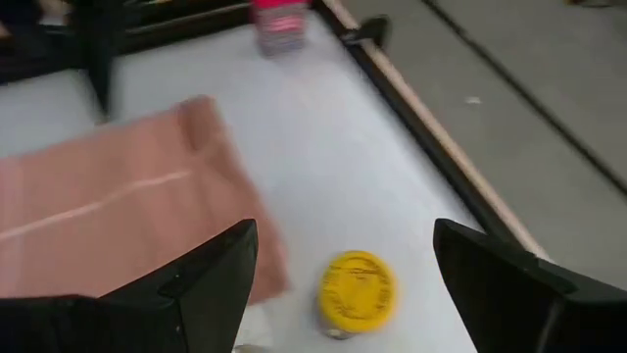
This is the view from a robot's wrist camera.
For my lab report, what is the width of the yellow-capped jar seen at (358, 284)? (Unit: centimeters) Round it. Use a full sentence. Side to side, the width of the yellow-capped jar seen at (358, 284) is about 5 centimeters.
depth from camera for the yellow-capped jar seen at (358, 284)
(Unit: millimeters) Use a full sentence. The yellow-capped jar seen at (358, 284) lies at roughly 193 millimeters from the camera.
